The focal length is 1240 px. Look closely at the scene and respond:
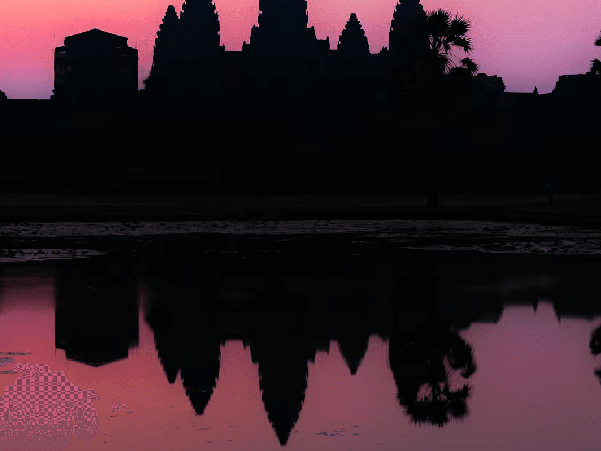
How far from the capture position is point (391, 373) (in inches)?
451

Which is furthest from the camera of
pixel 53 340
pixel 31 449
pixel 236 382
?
pixel 53 340

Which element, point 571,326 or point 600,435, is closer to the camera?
point 600,435

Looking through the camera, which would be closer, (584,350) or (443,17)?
(584,350)

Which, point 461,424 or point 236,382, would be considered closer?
point 461,424

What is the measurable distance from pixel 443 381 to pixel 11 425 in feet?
12.7

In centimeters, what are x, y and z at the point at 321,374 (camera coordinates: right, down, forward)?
(19, 136, 1142)

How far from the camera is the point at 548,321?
14963 millimetres

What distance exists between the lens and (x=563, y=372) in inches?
453

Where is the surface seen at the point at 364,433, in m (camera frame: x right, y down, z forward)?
(0.46, 1.50, 9.04)

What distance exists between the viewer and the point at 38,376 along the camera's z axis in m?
11.3

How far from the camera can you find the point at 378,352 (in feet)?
41.4

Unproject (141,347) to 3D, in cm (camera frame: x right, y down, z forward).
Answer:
(-166, 127, 1298)

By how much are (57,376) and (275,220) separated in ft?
94.4

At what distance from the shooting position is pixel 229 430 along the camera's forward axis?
9.15 m

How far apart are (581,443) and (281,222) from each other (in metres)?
30.2

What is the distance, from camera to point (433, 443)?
28.6ft

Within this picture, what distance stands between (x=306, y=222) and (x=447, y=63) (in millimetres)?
20190

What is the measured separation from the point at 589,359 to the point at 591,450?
12.4ft

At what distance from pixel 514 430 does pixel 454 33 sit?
4790 centimetres

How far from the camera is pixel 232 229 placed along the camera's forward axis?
3480 centimetres

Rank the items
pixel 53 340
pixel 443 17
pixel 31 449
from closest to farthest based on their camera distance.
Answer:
1. pixel 31 449
2. pixel 53 340
3. pixel 443 17

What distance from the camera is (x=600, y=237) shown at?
31182mm
